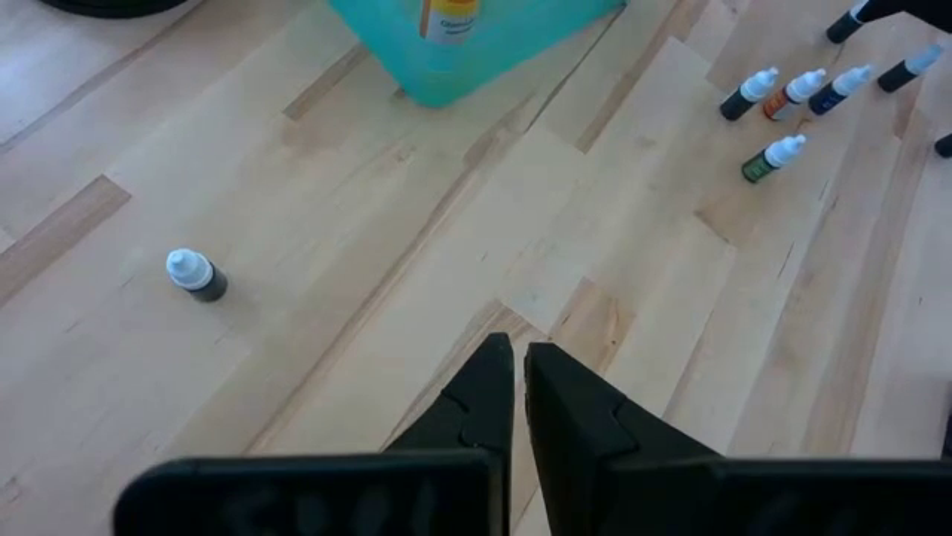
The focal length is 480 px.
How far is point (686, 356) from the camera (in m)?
0.311
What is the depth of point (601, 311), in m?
0.309
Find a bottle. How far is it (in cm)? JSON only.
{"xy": [754, 88], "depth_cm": 35.5}
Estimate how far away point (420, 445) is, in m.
0.060
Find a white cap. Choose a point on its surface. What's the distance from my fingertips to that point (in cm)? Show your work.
Where the fingertips would meet: at (524, 357), depth ≈ 11.0 cm
White cap: at (189, 268), depth ≈ 22.7 cm
Forward = object depth - fingertip depth = 22.7 - 11.0 = 11.7 cm
Right of the fingertips ≈ -14.8 cm
Down from the fingertips ≈ -2.1 cm
Distance = √(forward² + right² + down²) = √(11.7² + (-14.8)² + (-2.1)²) = 19.0 cm
